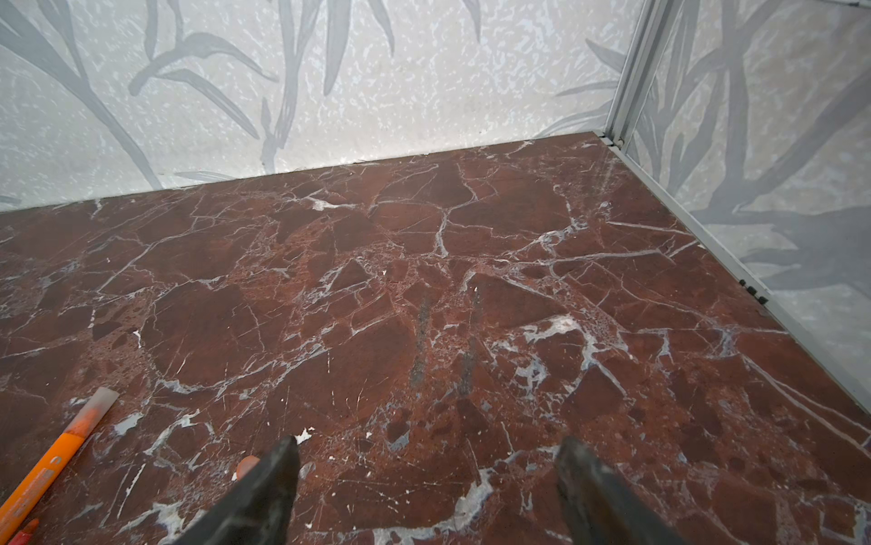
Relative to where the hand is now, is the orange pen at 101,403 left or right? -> With respect to the fingers, the orange pen at 101,403 is located on the left.
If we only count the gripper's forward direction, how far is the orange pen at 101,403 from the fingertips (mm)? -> To be level with the orange pen at 101,403, the gripper must still advance 129 mm.
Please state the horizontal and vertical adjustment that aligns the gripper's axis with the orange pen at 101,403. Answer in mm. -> To center the orange pen at 101,403 on the tool axis, the gripper moves 275 mm to the left and 123 mm down.
